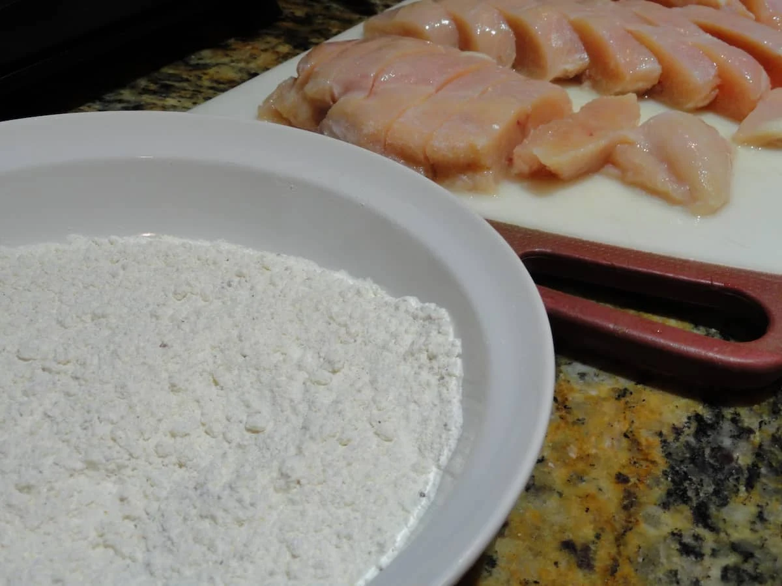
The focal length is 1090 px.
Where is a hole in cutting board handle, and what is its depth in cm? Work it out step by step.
Location: (653, 296)
Opposite edges: (519, 256), (767, 324)
Size in pixels = √((767 - 519)² + (324 - 256)²) = 257 px
Real size ≈ 8.8 cm
Depth = focal length · real size / size in pixels = 1090 · 8.8 / 257 = 37.3 cm
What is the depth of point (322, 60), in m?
0.443
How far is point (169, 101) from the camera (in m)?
0.496
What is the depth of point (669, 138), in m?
0.409
